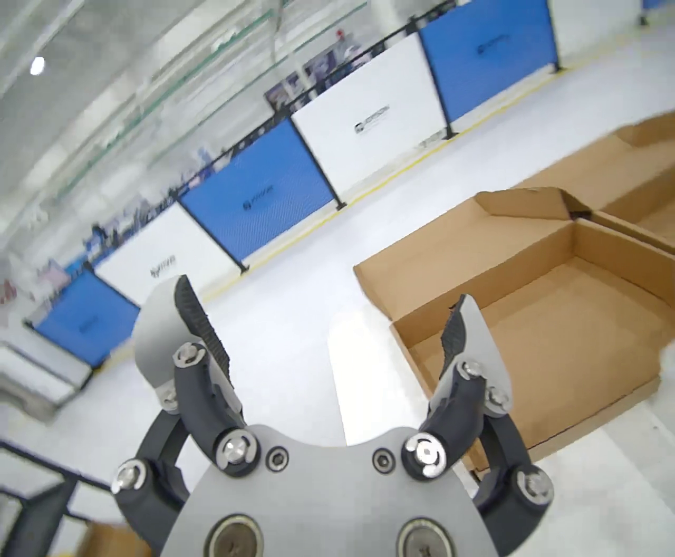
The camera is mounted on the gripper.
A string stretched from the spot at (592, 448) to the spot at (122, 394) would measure 3.47 m.
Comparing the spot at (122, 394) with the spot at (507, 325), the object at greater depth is the spot at (122, 394).
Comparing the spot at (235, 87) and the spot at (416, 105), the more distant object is the spot at (235, 87).
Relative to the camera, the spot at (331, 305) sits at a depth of 1.80 m.
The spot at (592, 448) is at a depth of 0.22 m.
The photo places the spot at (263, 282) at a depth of 2.69 m.
